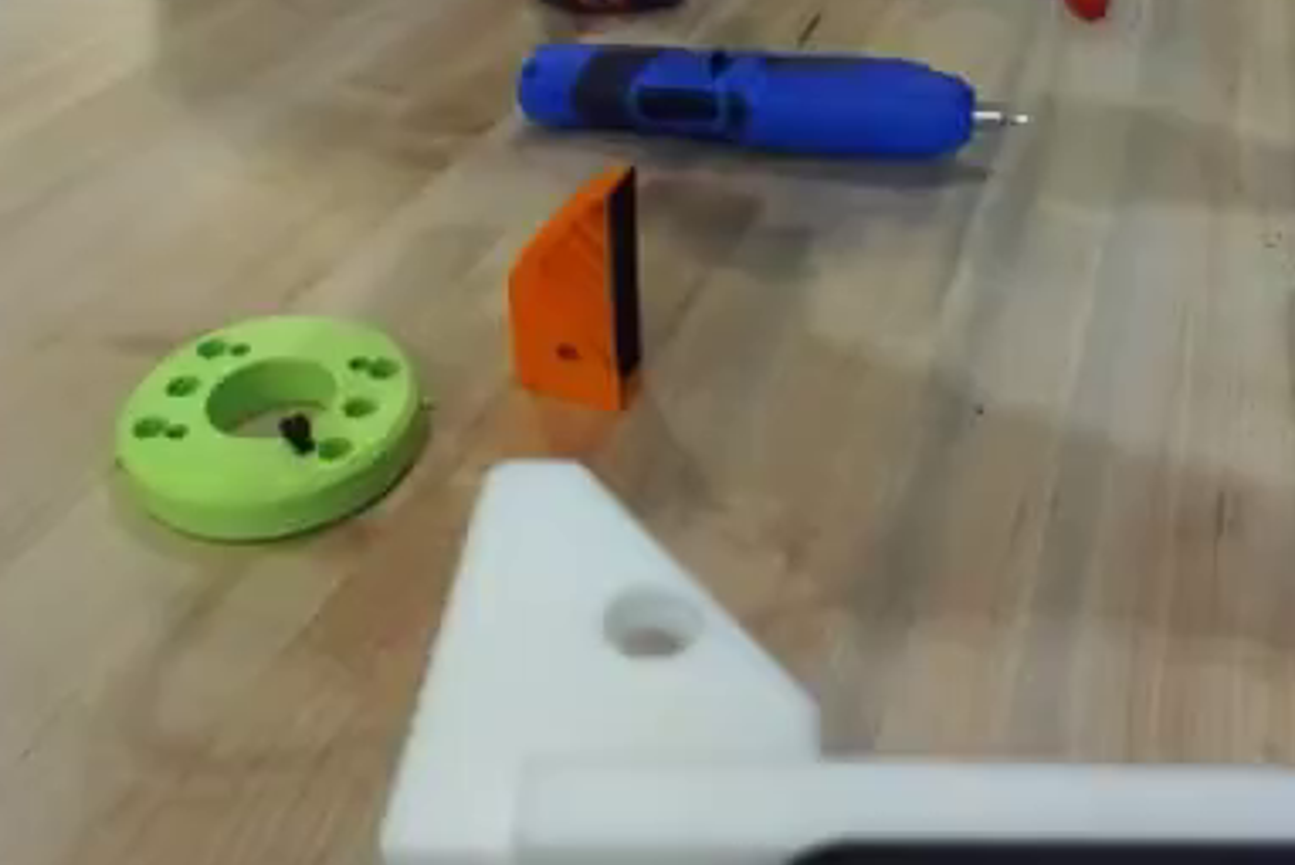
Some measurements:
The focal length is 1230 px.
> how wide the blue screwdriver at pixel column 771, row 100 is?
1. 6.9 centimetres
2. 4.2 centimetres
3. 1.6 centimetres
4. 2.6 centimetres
2
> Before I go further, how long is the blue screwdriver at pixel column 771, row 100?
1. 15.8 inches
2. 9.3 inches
2
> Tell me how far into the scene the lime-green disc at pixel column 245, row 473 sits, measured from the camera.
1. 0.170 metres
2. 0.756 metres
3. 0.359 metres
3
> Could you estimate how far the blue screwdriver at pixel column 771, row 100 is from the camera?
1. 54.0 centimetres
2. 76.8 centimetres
1
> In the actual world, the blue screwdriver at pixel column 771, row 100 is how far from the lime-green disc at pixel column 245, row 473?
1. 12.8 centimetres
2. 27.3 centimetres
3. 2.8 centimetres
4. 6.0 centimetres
2
